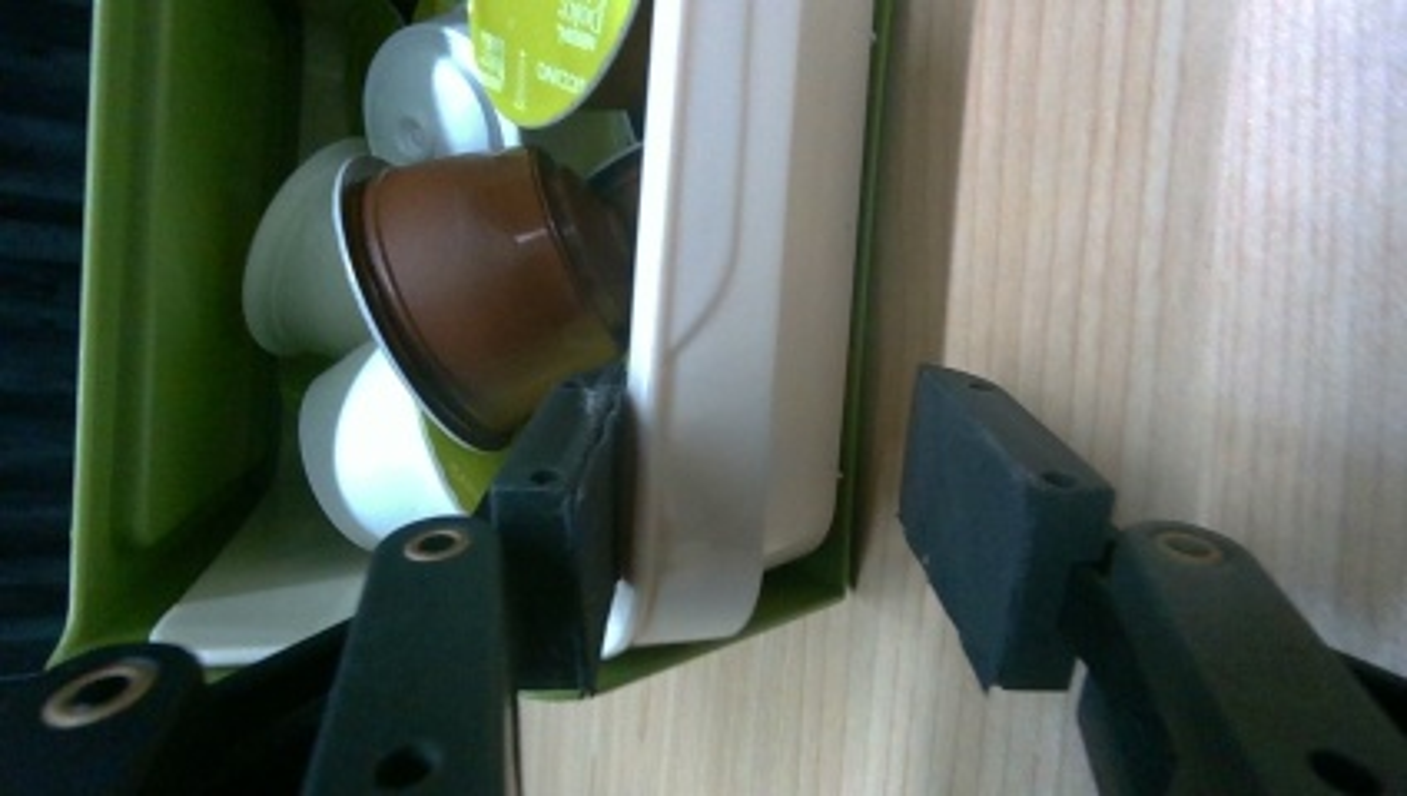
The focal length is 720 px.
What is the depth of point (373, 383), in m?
0.120
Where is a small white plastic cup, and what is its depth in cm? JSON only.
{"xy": [306, 320], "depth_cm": 14.8}
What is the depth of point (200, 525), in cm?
12.8
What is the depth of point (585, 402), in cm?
8.5
